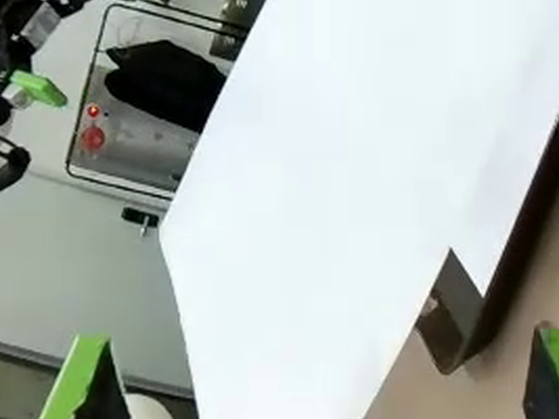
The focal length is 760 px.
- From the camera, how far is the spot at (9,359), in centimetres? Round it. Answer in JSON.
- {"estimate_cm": 508}
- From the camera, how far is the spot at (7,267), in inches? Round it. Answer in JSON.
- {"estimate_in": 188}
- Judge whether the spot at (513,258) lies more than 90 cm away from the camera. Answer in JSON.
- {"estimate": false}
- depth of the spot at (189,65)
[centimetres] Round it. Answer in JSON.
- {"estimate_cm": 425}
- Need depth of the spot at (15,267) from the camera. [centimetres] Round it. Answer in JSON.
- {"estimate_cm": 479}
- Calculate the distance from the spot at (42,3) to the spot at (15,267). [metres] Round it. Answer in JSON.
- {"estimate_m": 4.58}
